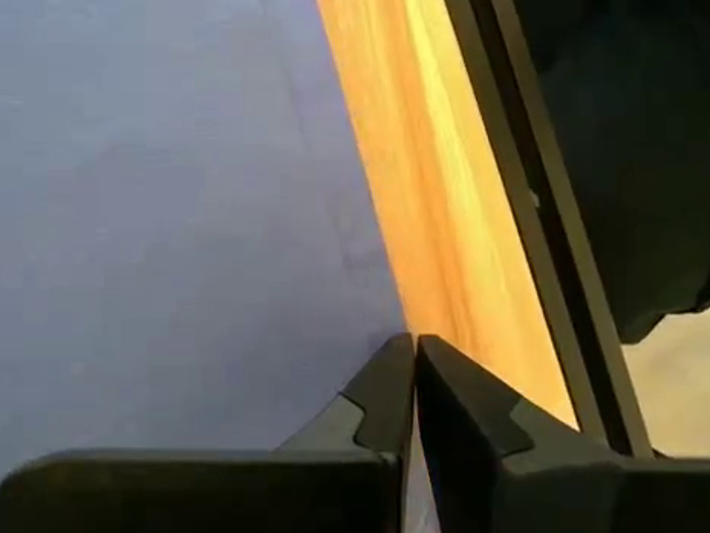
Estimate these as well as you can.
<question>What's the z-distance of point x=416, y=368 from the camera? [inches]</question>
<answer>Roughly 3.6 inches.</answer>
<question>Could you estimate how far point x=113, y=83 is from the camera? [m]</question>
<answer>The camera is 0.108 metres from point x=113, y=83.</answer>
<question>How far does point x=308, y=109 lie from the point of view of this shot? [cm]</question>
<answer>Approximately 11.8 centimetres.</answer>
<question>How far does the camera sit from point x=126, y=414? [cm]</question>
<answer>I'd estimate 10.2 centimetres.</answer>
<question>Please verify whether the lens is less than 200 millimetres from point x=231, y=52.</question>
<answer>yes</answer>
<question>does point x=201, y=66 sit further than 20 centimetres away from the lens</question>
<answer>no</answer>
